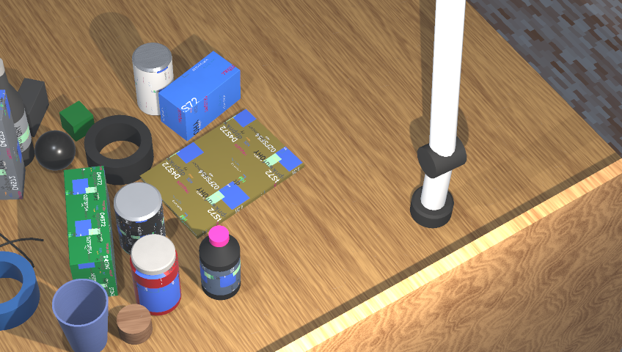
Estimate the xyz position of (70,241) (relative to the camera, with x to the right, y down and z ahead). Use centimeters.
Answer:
(-36.1, 9.9, 184.1)

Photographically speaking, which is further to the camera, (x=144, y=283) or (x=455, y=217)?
(x=455, y=217)

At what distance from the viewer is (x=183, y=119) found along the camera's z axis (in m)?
2.049

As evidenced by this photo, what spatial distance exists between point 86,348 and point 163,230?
0.232 metres

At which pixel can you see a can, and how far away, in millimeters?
[138,213], 1868 millimeters

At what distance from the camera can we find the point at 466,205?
2.034 meters

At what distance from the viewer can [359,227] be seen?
200.0 cm

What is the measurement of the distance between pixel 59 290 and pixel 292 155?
1.596 feet

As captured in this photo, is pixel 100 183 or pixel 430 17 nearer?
pixel 100 183

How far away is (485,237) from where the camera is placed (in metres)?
1.649

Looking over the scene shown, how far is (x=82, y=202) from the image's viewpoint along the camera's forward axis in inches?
74.20

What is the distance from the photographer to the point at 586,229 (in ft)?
5.923

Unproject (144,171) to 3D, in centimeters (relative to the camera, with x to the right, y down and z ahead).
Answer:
(-27.7, -0.7, 204.1)

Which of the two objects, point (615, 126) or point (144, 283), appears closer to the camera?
point (144, 283)

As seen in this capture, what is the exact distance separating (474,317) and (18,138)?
78.6cm

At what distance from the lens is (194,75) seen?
2.081 metres

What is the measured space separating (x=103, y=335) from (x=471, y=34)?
90.2 centimetres

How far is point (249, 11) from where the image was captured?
228.0 cm

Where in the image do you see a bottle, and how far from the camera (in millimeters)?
(220, 264), 1830 millimeters
